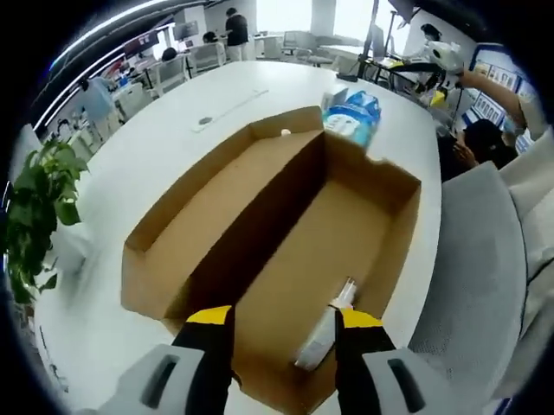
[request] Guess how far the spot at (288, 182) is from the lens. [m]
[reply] I'd estimate 0.211 meters.
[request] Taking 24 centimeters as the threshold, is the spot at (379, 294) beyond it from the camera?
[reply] Nope
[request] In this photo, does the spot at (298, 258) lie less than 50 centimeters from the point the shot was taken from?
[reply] Yep
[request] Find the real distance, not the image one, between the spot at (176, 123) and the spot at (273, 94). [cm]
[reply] That's roughly 31.1 centimeters.
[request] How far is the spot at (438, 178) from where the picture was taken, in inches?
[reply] About 12.2 inches from the camera.
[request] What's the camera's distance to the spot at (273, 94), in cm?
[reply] The depth is 45.6 centimeters.
